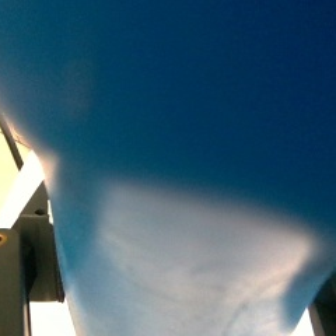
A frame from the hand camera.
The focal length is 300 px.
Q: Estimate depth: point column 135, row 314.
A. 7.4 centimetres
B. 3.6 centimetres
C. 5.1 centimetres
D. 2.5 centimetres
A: A. 7.4 centimetres
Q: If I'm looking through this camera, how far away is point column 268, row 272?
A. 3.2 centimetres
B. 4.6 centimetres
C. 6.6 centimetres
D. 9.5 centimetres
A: C. 6.6 centimetres
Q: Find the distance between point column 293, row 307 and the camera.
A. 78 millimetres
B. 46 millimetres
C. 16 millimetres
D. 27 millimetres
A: A. 78 millimetres
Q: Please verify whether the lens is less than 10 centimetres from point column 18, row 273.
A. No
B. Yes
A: B. Yes
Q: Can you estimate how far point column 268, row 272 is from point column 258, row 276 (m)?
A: 0.002 metres
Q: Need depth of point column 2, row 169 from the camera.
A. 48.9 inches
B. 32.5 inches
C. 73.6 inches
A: A. 48.9 inches
